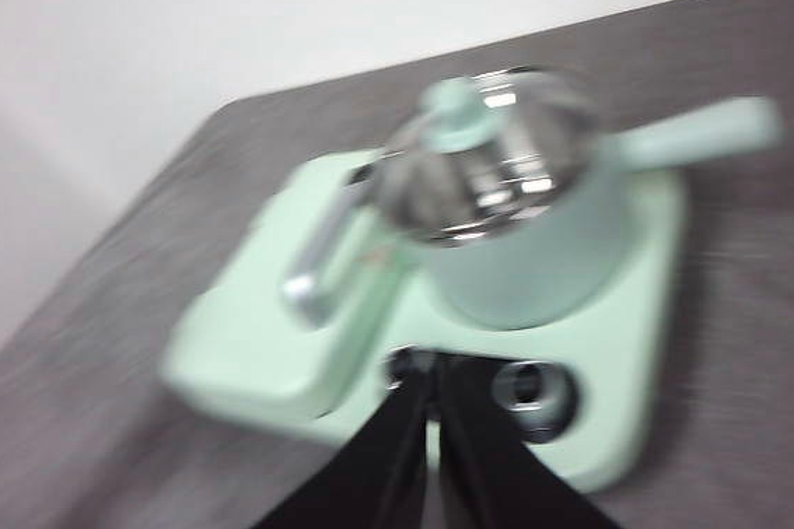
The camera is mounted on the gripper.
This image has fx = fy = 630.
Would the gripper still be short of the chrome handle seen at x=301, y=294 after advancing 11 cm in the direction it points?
yes
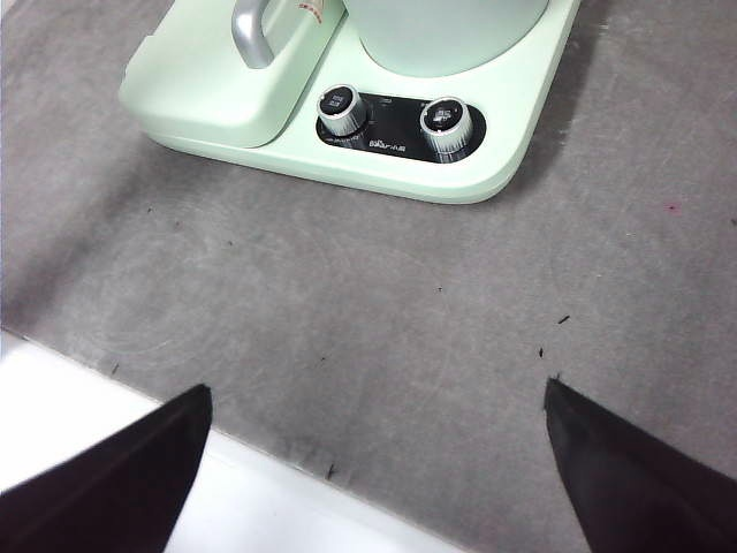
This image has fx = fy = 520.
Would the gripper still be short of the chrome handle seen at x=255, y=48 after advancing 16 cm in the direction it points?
yes
